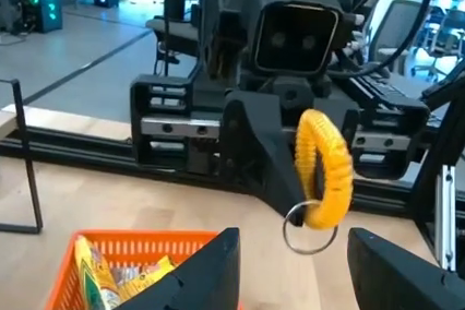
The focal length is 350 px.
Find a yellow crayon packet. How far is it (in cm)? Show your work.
Location: (98, 287)
Edge pixels: (80, 279), (110, 269)
Size in the image = √((110 − 80)² + (279 − 269)²) = 32 px
Real size ≈ 2.7 cm
Depth = focal length × real size / size in the image = 350 × 2.7 / 32 = 29.5 cm
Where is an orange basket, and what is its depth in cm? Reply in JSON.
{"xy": [132, 249], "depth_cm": 36.1}
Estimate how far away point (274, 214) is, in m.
0.522
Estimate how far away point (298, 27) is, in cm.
20.2
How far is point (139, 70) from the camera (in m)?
3.647
